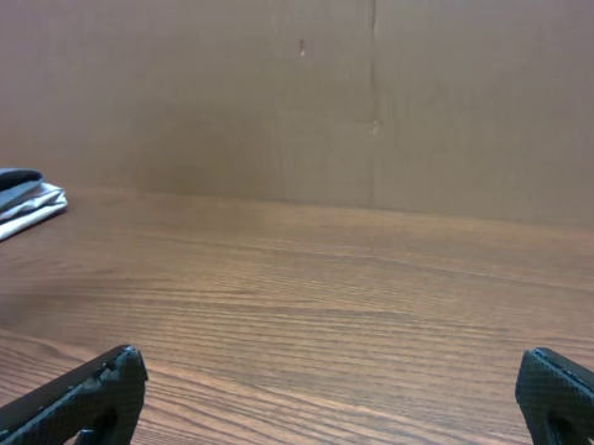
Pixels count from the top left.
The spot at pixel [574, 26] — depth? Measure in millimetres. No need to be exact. ~441 mm.
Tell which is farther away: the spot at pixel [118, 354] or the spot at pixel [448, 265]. The spot at pixel [448, 265].
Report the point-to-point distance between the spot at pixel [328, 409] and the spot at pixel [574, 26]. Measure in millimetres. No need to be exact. ~499 mm.
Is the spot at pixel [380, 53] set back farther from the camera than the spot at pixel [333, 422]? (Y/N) Y.
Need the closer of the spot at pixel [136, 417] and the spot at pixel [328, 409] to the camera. The spot at pixel [136, 417].
